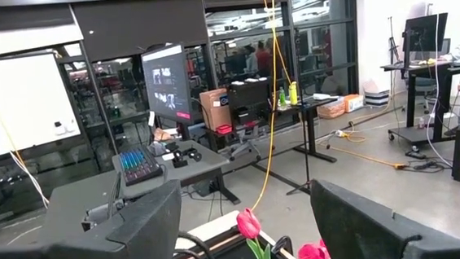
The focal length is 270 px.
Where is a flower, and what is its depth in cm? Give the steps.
Location: (248, 223)
Endpoints: (239, 213), (256, 236)
Size in pixels = √((256 − 239)² + (236 − 213)²) = 29 px
Physical size ≈ 4.9 cm
Depth = focal length × physical size / size in pixels = 270 × 4.9 / 29 = 45.6 cm
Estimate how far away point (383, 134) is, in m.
3.89
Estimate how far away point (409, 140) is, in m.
3.21
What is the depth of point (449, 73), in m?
2.83
